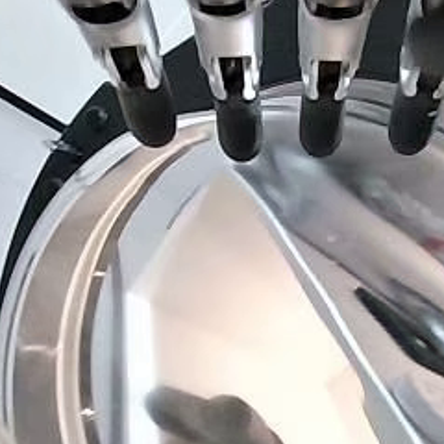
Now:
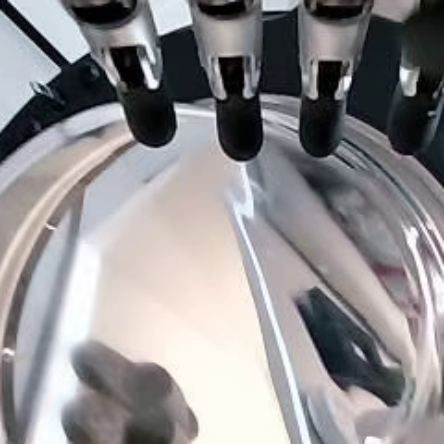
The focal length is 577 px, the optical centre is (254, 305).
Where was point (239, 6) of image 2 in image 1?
on the gripper
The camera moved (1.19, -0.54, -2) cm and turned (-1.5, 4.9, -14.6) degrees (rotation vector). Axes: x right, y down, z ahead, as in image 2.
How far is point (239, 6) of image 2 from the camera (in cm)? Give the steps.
In image 1: it moves with the camera, so can't triangulate
Depth by eye ≈ 12.9 cm
